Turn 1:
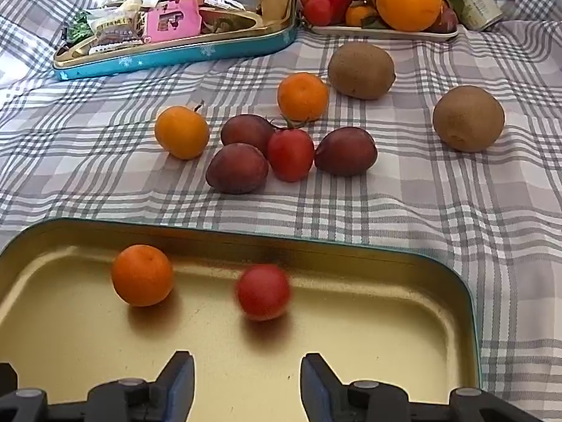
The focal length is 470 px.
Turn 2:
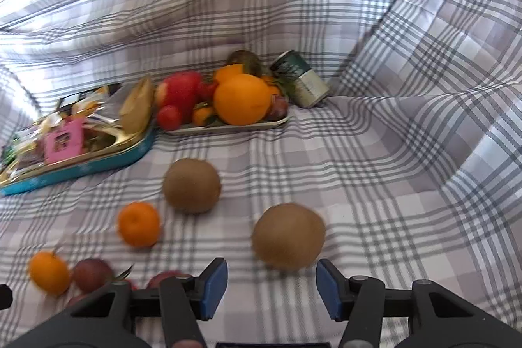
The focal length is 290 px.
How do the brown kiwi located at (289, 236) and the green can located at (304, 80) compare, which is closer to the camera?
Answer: The brown kiwi is the nearer one.
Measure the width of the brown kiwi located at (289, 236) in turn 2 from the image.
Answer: That'd be about 5.5 centimetres.
